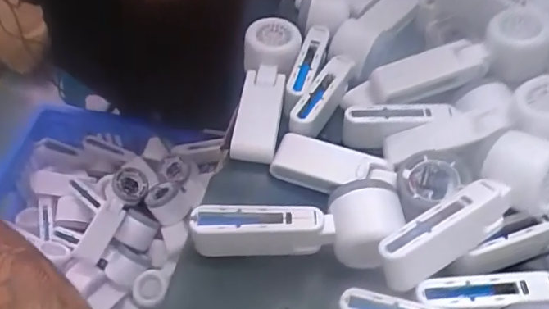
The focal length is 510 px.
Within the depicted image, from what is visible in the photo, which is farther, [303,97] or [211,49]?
[211,49]

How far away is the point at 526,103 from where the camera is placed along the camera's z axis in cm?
40.1

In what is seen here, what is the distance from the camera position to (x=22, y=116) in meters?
1.415

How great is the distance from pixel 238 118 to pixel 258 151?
0.036m

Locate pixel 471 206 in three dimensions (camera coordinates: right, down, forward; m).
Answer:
(0.140, 0.037, 0.362)

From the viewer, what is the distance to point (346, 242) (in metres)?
0.384

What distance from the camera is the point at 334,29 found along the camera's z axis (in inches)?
20.01

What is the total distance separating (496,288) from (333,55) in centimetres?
25.6

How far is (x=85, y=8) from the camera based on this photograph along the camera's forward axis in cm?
72.8

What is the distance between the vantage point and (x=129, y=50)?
773mm

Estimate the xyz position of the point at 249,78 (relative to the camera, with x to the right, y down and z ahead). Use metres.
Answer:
(-0.024, -0.072, 0.480)

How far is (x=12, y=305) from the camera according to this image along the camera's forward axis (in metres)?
0.291

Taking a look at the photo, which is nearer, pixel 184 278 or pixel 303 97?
pixel 184 278

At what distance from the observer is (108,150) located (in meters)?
0.900

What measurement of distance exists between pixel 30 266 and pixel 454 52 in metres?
0.400

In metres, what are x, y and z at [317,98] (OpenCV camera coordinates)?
(0.038, -0.050, 0.455)

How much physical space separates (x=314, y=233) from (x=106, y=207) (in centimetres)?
46.6

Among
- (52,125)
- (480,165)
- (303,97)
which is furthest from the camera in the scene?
(52,125)

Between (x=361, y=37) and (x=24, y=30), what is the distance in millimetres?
667

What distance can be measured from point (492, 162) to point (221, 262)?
22.3 centimetres

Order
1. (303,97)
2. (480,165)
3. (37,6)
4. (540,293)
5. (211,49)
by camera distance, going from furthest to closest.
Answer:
(37,6) → (211,49) → (303,97) → (480,165) → (540,293)

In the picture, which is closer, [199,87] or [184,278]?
[184,278]

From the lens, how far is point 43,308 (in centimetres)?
29.1
